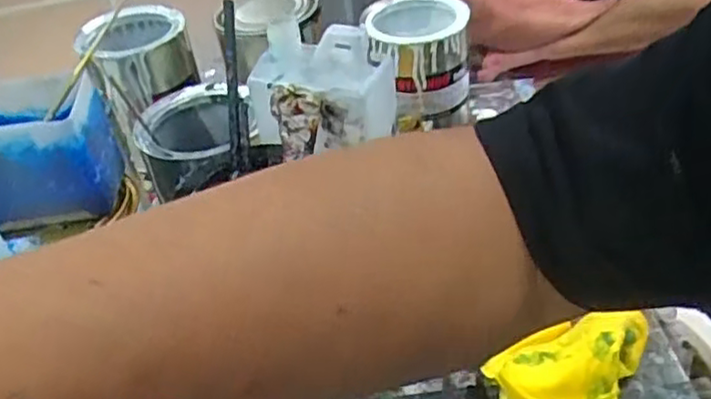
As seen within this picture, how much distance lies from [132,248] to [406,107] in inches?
21.28

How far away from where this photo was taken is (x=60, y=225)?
1.458ft

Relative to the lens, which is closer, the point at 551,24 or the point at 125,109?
the point at 125,109

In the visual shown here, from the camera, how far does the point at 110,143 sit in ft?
1.525

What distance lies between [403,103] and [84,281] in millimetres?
556

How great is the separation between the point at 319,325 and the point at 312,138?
0.283m

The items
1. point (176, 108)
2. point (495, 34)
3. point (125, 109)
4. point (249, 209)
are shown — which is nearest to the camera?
point (249, 209)

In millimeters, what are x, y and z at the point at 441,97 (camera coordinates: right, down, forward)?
(88, -104, 691)

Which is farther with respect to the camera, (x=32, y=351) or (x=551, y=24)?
(x=551, y=24)

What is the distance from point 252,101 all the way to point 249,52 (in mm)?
192

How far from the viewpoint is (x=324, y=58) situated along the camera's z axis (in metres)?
0.471

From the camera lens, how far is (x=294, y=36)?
1.530 feet

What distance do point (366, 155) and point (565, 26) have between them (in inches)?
60.50

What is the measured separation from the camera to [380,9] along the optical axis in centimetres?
71.3

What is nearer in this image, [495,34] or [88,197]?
[88,197]

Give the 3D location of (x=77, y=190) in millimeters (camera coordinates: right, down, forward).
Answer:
(-174, -5, 429)

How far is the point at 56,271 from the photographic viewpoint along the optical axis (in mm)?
152

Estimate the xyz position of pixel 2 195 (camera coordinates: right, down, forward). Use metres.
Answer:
(-0.218, -0.003, 0.426)

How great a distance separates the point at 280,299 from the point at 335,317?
2.0 centimetres

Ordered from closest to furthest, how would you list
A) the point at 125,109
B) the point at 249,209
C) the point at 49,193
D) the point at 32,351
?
the point at 32,351, the point at 249,209, the point at 49,193, the point at 125,109

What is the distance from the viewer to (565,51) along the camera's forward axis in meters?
1.698

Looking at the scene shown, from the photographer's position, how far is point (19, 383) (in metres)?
0.135

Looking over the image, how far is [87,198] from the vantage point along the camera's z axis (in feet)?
1.425
